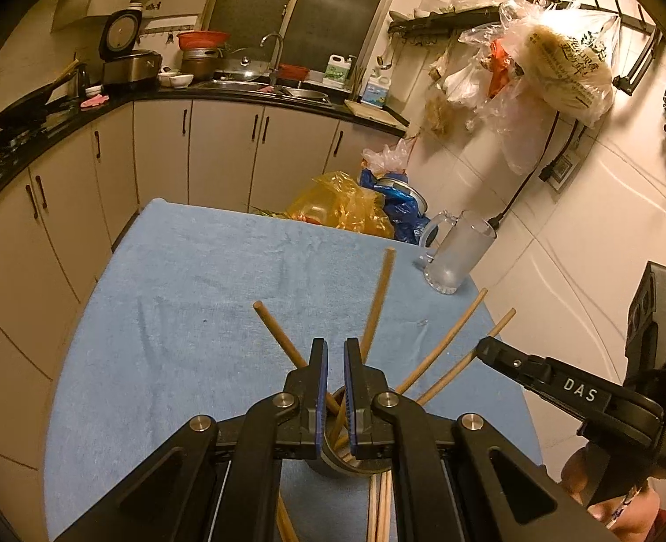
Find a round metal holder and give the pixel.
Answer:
[358,466]

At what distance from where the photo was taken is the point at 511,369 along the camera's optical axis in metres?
0.144

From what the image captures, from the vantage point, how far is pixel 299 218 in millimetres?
841

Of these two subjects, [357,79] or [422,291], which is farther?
[357,79]

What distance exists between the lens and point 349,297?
416 mm

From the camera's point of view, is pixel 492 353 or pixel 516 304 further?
pixel 516 304

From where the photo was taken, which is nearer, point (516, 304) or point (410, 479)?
point (410, 479)

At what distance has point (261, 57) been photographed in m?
1.292

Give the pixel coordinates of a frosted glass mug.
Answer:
[455, 263]

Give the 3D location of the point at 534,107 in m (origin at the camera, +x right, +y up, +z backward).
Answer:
(0.471, 0.388, -0.418)

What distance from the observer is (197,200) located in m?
1.379

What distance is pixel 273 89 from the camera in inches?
45.15

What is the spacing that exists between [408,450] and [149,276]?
391 millimetres

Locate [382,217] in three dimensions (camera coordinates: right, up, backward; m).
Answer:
(0.161, 0.172, -0.855)

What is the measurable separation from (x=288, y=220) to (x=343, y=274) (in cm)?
15.7

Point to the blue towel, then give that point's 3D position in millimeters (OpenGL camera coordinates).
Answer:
[184,318], at (-188, -59, -304)

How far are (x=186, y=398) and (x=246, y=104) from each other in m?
1.241

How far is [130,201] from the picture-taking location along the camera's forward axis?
119.6 centimetres

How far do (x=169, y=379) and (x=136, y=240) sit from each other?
251 millimetres

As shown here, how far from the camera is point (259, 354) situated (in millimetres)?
306
